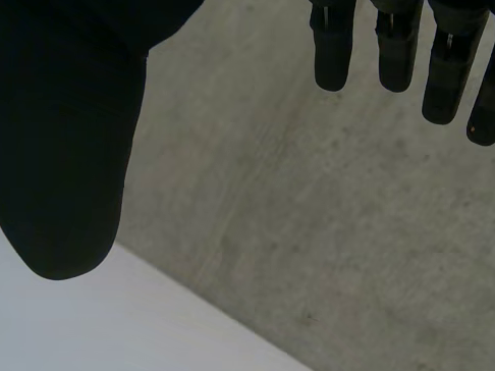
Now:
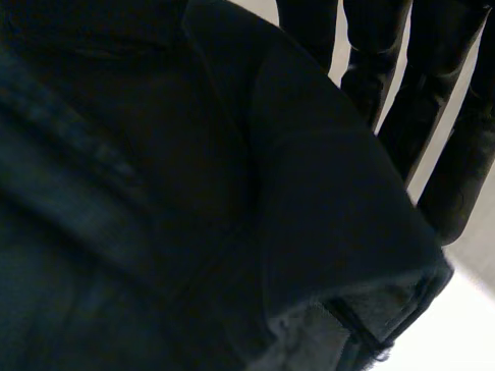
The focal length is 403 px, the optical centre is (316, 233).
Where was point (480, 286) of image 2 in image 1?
[282, 352]
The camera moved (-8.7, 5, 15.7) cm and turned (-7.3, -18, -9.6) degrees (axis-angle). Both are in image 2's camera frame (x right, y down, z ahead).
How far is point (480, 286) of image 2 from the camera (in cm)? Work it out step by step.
Same point in image 1: (282, 352)
Lens distortion: small
Corrected for the turn = (282, 352) rotated by (7.3, 18, 9.6) degrees = (394, 303)
Parallax in x = 394 - 480 = -86 px
Pixels from centre = 394 - 316 = 78 px
Depth = (focal length · move right - pixels from centre · move ahead) / parallax = (403 · (-8.7) - 78 · 15.7) / (-86) = (-3506.1 - 1224.6) / (-86) = -4730.7 / (-86) = 55.0 cm
